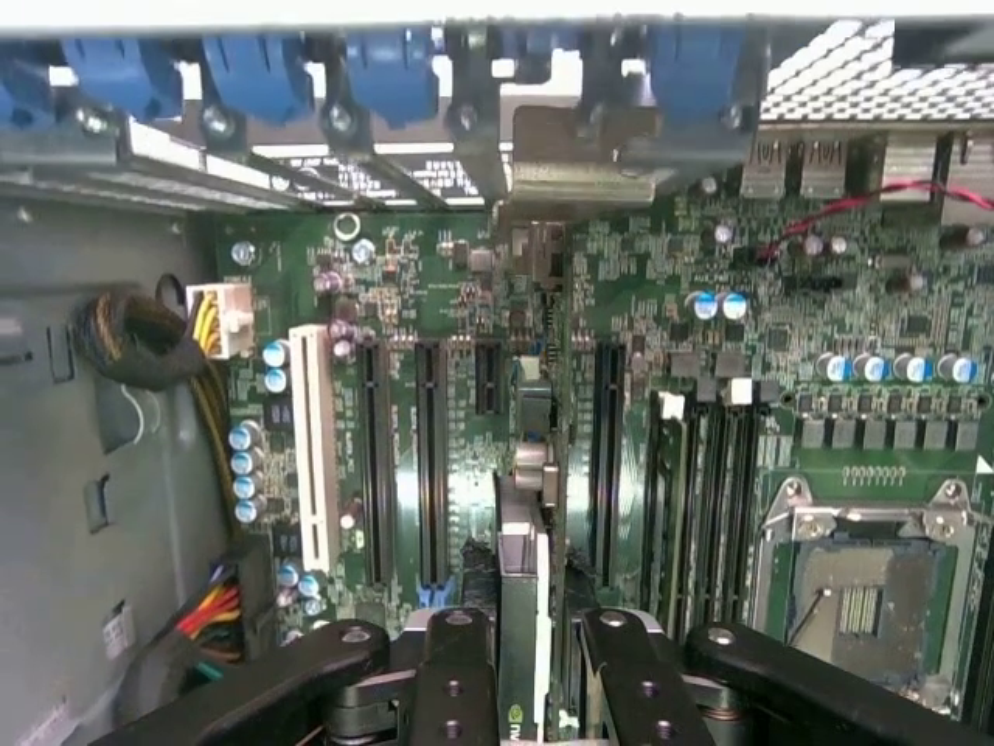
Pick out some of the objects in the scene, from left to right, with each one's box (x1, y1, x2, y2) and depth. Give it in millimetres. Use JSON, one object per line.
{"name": "blue plastic clip", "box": [61, 39, 183, 121], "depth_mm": 86}
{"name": "black cable bundle", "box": [71, 289, 238, 533], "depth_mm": 159}
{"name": "white power connector", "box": [185, 283, 255, 361], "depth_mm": 195}
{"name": "blue plastic clip", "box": [203, 34, 314, 124], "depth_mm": 84}
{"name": "green motherboard", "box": [214, 194, 994, 715], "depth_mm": 215}
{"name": "blue capacitor", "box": [228, 420, 262, 451], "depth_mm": 215}
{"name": "blue capacitor", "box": [233, 474, 262, 500], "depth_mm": 218}
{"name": "blue capacitor", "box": [235, 497, 266, 524], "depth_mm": 220}
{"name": "white expansion slot", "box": [289, 325, 340, 575], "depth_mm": 205}
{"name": "blue plastic clip", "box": [346, 28, 438, 129], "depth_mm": 83}
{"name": "black expansion slot", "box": [357, 342, 396, 584], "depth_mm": 222}
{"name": "black memory slot", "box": [415, 342, 449, 584], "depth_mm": 207}
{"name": "black expansion slot", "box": [474, 340, 505, 415], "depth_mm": 204}
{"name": "black memory slot", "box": [590, 342, 626, 587], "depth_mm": 206}
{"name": "black memory slot", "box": [640, 392, 665, 612], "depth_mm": 219}
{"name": "blue plastic clip", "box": [648, 23, 746, 126], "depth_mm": 82}
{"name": "black memory slot", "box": [694, 404, 733, 626], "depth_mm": 218}
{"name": "black memory slot", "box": [722, 406, 764, 622], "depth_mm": 212}
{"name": "red wire", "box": [758, 180, 994, 261], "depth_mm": 183}

